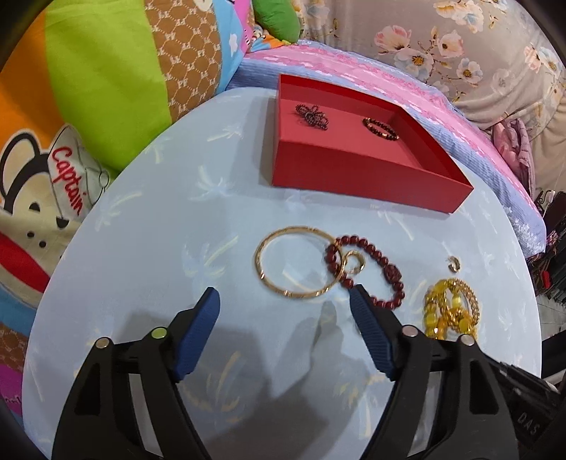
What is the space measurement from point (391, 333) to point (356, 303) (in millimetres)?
35

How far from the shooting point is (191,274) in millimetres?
133

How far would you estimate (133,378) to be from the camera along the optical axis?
0.085 m

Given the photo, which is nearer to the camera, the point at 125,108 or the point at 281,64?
the point at 125,108

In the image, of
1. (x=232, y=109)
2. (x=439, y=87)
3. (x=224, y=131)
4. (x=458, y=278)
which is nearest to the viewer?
(x=458, y=278)

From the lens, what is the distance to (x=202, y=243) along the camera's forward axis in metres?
0.148

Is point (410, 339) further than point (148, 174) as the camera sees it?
No

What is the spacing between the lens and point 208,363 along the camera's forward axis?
103 millimetres

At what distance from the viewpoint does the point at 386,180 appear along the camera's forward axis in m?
0.183

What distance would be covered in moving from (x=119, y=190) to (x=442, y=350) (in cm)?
25.3

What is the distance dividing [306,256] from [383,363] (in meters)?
0.099

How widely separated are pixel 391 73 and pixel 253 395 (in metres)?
1.179

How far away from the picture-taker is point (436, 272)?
167mm

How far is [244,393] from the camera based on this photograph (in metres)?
0.096

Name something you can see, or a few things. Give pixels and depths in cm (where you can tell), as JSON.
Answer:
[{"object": "red bead bracelet", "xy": [367, 273]}, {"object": "gold bangle", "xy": [280, 280]}, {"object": "red box", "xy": [340, 165], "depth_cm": 17.1}, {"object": "dark bead bracelet", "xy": [381, 128]}, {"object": "light blue cloth", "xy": [159, 247], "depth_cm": 13.8}]

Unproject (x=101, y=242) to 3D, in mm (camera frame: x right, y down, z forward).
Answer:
(-143, 10, 128)

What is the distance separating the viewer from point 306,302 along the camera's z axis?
0.447 ft

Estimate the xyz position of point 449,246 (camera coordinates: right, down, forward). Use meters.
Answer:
(0.186, 0.018, 0.190)
